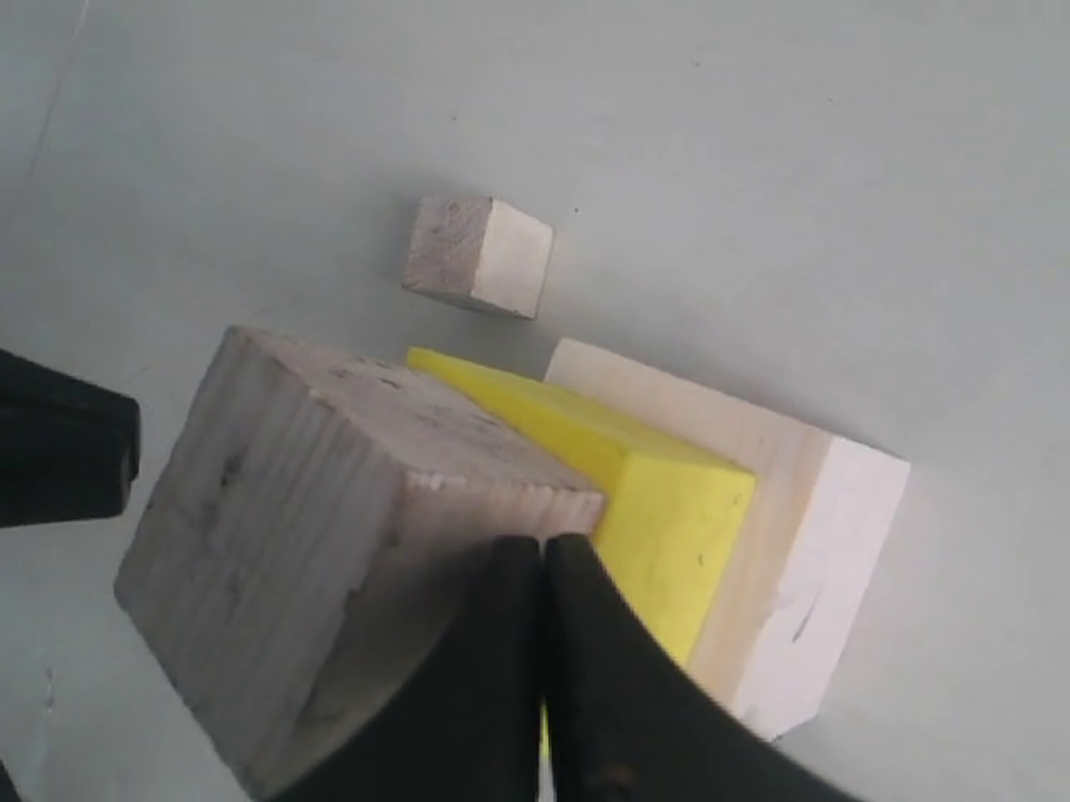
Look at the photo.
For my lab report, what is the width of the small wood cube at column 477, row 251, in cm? 5.4 cm.
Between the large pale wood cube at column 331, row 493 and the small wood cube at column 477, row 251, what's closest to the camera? The large pale wood cube.
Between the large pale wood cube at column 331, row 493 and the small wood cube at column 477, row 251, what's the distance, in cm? 20.6 cm.
